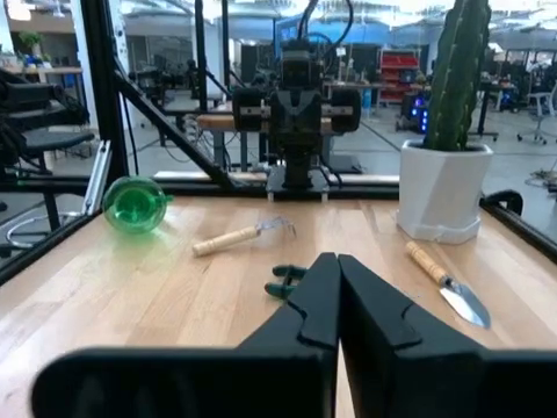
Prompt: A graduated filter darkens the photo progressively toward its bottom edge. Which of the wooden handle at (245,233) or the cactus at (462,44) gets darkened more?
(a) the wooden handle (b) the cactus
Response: a

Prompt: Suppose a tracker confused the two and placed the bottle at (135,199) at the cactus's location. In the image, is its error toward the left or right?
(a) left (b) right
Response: b

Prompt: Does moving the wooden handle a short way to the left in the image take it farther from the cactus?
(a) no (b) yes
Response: b

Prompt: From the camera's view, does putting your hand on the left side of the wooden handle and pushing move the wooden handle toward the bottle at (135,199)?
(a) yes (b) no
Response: b

